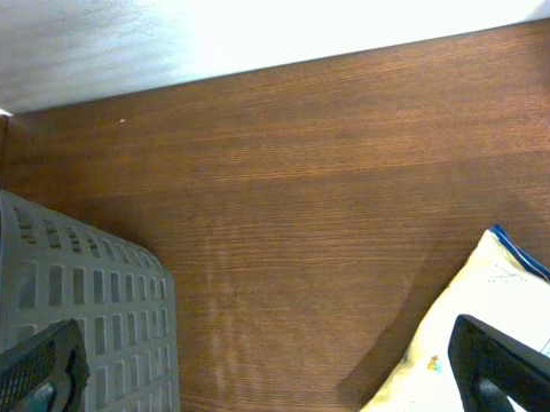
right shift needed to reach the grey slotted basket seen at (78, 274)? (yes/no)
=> No.
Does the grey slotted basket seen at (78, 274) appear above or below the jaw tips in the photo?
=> Above.
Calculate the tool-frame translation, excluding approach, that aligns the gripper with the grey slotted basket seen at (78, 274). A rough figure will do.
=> Left: 146 mm; down: 99 mm.
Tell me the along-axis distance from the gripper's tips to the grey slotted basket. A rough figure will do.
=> Approximately 161 mm.
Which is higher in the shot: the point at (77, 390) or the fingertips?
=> The fingertips.
